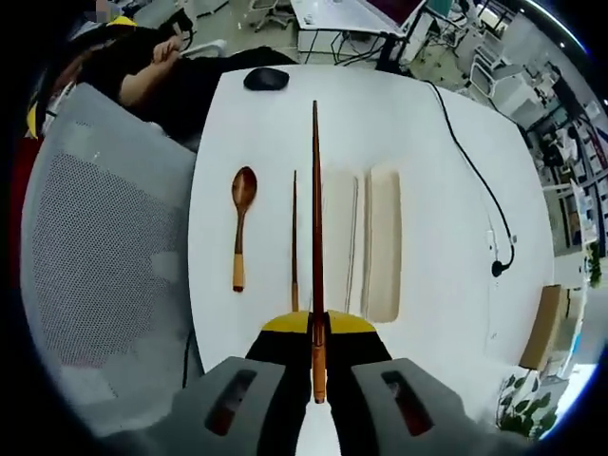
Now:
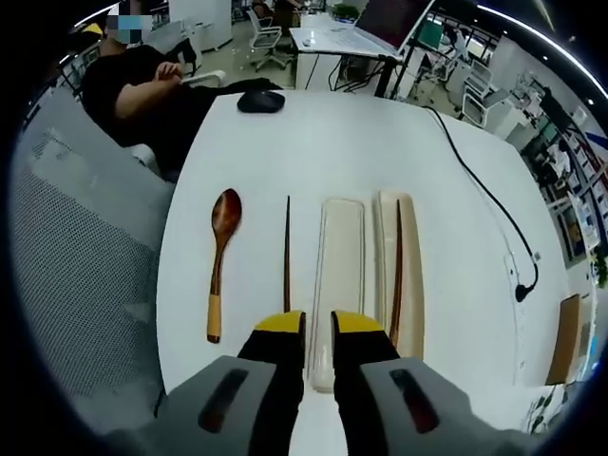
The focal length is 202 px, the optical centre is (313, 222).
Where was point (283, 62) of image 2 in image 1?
[284, 21]
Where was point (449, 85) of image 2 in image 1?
[459, 50]
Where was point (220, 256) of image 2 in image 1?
[242, 223]
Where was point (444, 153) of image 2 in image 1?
[438, 130]
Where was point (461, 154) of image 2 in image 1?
[455, 131]
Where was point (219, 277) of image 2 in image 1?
[242, 240]
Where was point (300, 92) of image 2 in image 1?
[303, 67]
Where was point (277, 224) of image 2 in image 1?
[286, 194]
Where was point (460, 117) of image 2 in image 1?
[467, 85]
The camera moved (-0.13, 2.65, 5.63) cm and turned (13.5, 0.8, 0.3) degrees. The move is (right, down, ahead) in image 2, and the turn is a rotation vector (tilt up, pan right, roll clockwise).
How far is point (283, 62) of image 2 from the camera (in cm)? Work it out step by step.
Match in image 1: (284, 21)
Lens distortion: too large to triangulate
Estimated depth ≈ 214.0 cm
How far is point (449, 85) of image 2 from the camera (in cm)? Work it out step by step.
Match in image 1: (459, 50)
Lens distortion: too large to triangulate
Estimated depth ≈ 255.6 cm
